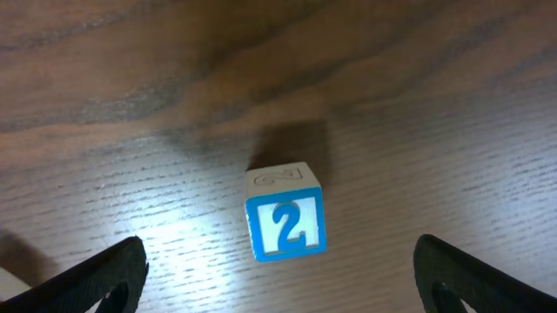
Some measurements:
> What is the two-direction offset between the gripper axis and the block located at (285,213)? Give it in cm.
0.4 centimeters to the right / 0.6 centimeters up.
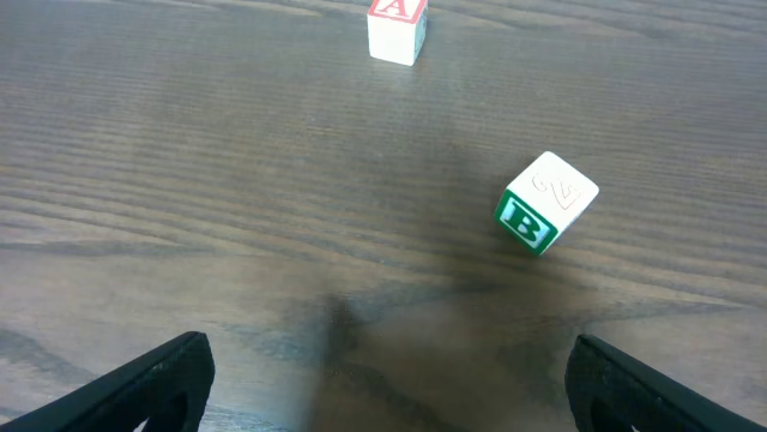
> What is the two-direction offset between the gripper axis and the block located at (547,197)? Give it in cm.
7.1 centimeters to the right / 0.5 centimeters up.
